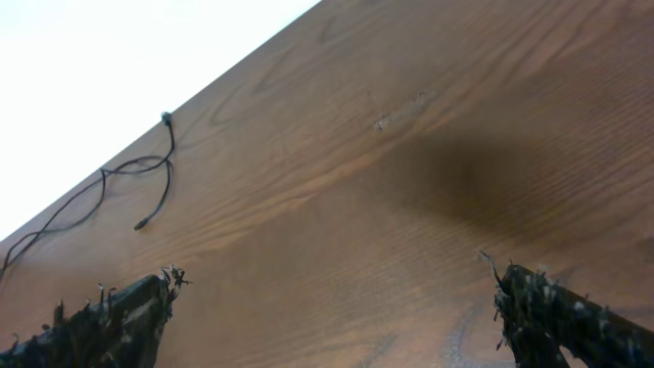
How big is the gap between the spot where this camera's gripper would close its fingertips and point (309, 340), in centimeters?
28.3

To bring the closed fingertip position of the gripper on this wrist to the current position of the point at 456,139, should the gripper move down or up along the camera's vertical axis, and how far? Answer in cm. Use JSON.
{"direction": "up", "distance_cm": 8.0}

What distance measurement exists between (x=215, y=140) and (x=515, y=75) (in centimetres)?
44.7

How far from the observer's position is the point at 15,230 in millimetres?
839

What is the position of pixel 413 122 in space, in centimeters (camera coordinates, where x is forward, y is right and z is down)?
(38.7, 10.4, -7.0)

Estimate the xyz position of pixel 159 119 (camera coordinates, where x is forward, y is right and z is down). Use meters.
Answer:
(0.684, -0.339, -0.131)

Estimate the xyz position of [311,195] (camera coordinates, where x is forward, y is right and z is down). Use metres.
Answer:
(0.418, -0.016, 0.017)

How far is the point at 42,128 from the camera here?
0.634m

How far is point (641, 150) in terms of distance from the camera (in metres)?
0.269

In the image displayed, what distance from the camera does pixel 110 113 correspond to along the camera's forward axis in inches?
25.37

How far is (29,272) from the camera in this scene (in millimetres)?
710

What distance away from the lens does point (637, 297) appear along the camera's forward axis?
0.237 metres

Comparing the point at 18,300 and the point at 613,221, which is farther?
the point at 18,300

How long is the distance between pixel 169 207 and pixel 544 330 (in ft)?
1.874

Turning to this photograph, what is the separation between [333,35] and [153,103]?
1.255 feet

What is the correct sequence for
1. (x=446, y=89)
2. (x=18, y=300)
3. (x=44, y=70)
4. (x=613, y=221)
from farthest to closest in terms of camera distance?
(x=18, y=300), (x=44, y=70), (x=446, y=89), (x=613, y=221)

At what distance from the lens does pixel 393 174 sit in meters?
0.372

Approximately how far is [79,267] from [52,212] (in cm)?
24.7

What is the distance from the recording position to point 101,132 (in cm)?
67.4

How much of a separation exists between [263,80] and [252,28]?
0.100 meters

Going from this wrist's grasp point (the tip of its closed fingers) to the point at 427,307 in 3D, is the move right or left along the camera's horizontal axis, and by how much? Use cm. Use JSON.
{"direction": "right", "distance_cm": 9.6}

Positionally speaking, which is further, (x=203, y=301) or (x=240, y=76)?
(x=240, y=76)

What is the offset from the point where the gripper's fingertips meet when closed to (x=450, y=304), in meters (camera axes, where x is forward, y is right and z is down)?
(0.200, 0.113, 0.074)

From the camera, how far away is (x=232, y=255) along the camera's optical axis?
0.443m

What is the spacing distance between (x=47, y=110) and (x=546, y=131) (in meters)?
0.785

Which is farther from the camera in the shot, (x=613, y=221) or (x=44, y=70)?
(x=44, y=70)

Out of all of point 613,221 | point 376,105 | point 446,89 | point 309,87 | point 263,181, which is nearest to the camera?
point 613,221
